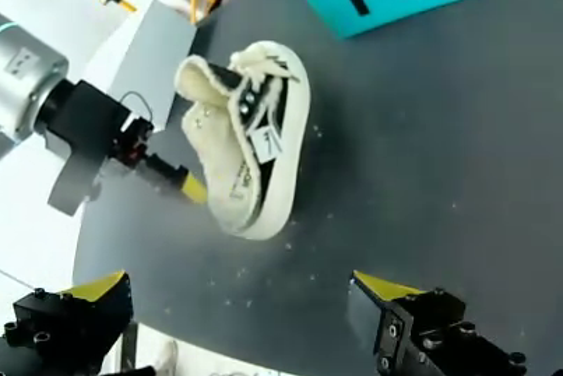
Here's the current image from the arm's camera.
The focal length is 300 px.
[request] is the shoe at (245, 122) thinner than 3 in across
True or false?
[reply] false
